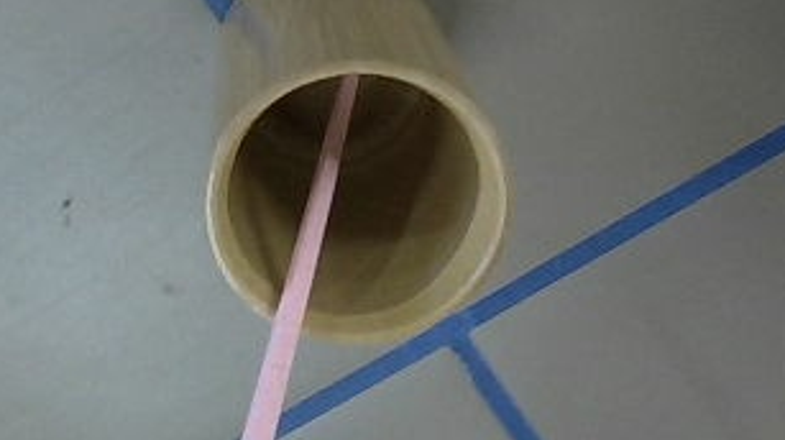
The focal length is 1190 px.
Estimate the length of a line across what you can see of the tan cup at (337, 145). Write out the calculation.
Physical size ≈ 7.3 cm
Edges: (220, 136), (503, 160)
Size in pixels = √((503 - 220)² + (160 - 136)²) = 284 px
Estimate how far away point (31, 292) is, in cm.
46.0
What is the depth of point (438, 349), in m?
0.477
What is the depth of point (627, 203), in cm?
45.7
